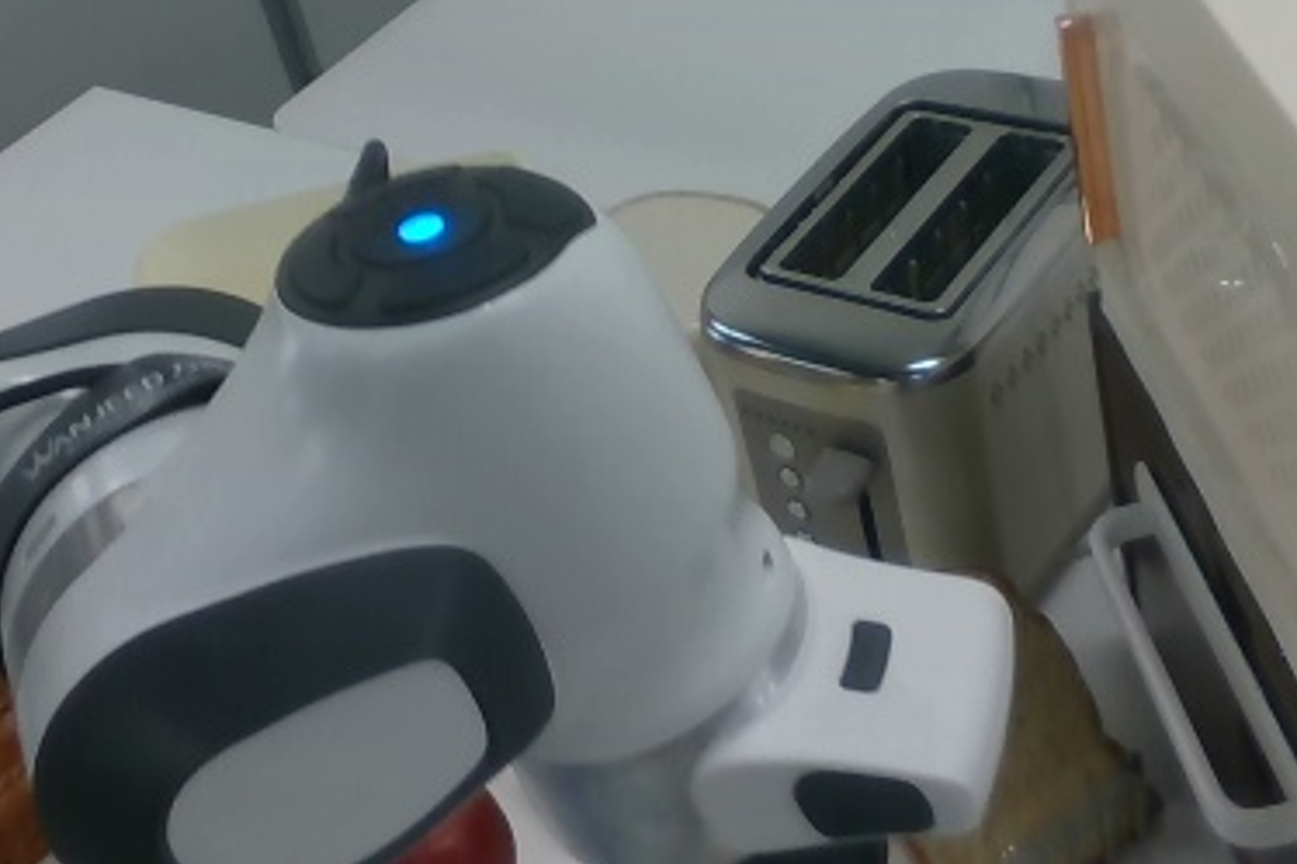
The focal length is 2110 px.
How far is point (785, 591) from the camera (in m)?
0.512
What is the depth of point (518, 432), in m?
0.445
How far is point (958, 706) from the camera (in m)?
0.501
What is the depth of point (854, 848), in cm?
55.1
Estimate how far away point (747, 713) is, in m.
0.501
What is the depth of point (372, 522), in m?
0.446
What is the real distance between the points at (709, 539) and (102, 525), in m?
0.137
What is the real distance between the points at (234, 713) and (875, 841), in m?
0.206
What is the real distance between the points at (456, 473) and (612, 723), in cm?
8.6
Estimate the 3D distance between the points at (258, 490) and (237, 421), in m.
0.017
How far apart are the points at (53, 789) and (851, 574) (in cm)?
20.2
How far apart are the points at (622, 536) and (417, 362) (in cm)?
6.5
